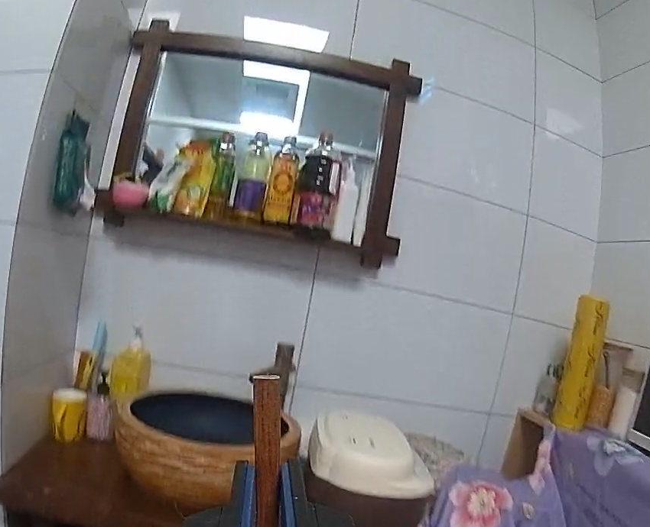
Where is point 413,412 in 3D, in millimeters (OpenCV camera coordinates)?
(253, 406, 1250)

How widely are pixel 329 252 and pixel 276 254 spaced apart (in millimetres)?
138

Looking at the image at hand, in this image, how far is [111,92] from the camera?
107.4cm

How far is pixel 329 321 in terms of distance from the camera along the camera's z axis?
1213mm

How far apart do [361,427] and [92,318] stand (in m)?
0.738

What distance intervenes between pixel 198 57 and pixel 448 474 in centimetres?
121.5

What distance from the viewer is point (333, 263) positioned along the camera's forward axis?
1.219m

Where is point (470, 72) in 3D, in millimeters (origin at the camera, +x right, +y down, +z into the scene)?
(448, -593, 1304)

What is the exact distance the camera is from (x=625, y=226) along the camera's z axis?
4.081 feet

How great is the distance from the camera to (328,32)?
1238mm

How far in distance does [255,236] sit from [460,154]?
62.7 cm

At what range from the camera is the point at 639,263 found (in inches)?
45.58

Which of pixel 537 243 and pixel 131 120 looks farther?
pixel 537 243

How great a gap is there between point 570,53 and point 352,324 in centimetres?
124.3

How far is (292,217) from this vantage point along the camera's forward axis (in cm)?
110.6

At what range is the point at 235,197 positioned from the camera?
110.1 cm

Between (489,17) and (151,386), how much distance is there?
1.529 metres

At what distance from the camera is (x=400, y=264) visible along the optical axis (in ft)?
4.101

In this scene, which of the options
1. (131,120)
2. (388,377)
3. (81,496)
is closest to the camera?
(81,496)

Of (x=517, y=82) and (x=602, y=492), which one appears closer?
(x=602, y=492)

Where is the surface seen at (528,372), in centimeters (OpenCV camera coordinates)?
(62.8, 30.5, 131.5)

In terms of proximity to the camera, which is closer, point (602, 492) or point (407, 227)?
point (602, 492)

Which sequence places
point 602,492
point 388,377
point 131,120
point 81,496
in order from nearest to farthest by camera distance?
1. point 81,496
2. point 602,492
3. point 131,120
4. point 388,377
